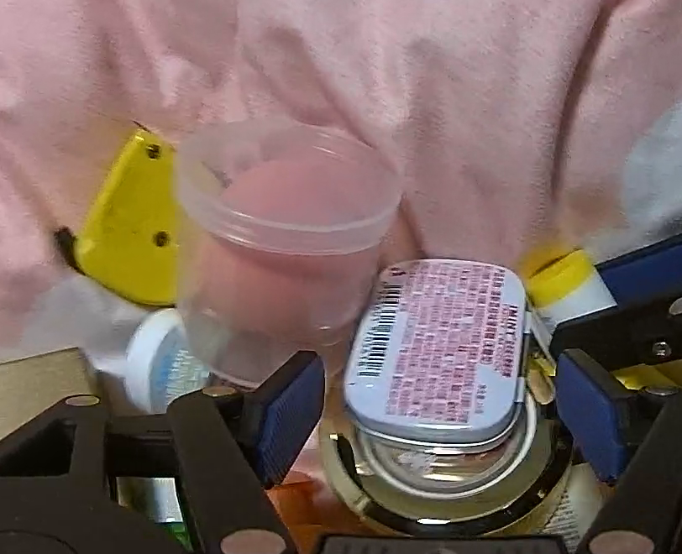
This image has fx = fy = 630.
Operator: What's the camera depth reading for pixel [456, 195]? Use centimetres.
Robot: 16.8
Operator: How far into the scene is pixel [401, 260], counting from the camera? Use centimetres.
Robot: 18.5
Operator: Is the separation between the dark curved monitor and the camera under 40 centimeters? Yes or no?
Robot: Not in the image
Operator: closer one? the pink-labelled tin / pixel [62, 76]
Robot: pink-labelled tin
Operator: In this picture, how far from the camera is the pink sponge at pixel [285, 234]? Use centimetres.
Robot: 15.4
